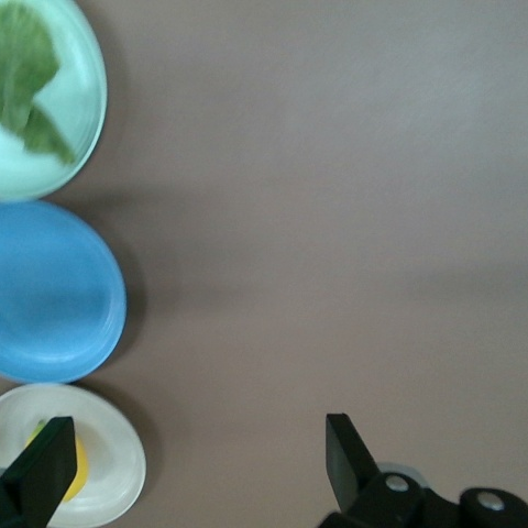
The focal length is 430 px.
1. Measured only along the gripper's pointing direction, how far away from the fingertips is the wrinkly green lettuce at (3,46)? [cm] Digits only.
23.6
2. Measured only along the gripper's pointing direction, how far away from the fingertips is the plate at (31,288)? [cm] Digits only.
28.2
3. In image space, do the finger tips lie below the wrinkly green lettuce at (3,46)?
yes
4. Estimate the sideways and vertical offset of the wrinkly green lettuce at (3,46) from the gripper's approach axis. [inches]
left by 7.3, then up by 8.9
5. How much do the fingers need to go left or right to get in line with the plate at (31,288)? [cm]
left by 19.4
